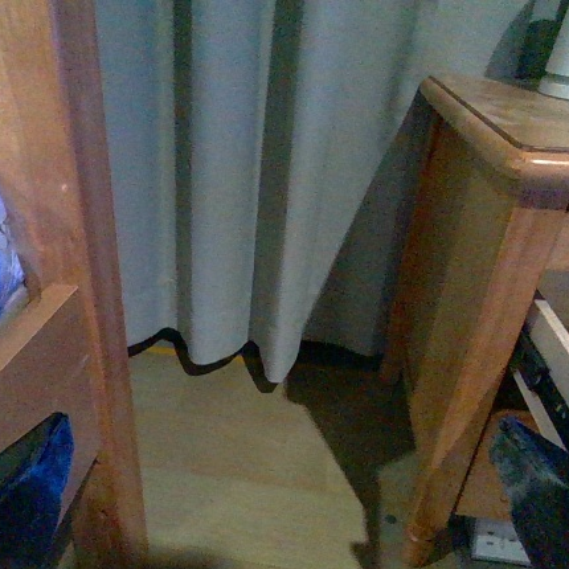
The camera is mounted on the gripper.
distance left right from fingers to the drawer at (28, 373)?
Answer: 13.2 cm left
Report the distance the drawer at (28, 373) lies ahead of the fingertips along the gripper's heading.
Answer: 18.4 cm
